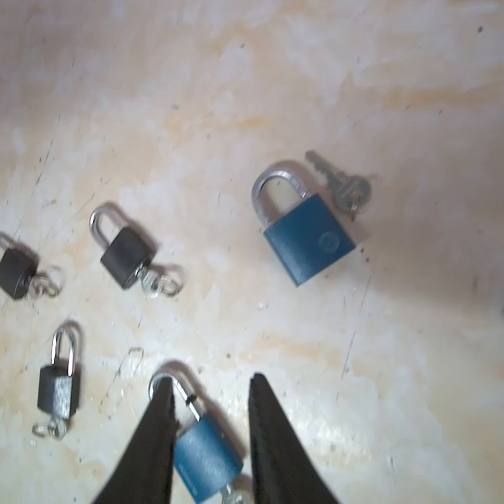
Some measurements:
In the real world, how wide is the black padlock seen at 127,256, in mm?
31
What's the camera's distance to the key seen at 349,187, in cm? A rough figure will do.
17
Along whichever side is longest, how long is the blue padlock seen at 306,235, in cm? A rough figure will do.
6
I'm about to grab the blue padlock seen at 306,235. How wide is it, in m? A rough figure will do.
0.04
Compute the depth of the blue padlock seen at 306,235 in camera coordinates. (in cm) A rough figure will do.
17
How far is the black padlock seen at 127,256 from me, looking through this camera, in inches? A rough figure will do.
8
